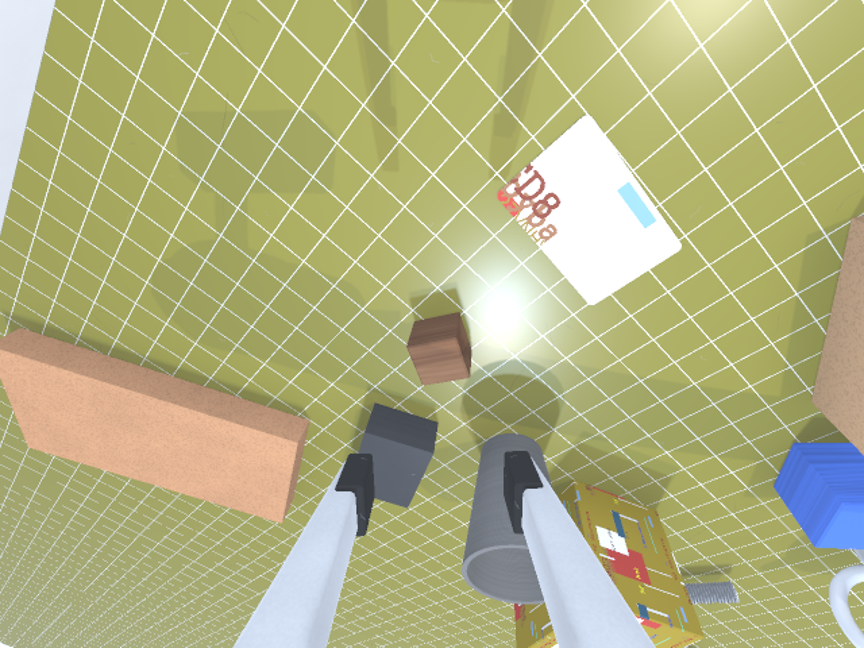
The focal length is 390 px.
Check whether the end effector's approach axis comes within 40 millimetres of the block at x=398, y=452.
no

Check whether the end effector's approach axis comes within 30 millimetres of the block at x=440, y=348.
yes

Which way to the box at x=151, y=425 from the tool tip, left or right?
Left, judging by the image.

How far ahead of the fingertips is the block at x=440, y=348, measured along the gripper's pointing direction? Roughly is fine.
That'd be 0.10 metres.

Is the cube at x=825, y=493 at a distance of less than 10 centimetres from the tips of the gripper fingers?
no

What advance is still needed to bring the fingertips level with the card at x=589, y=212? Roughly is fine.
Roughly 0.09 metres.

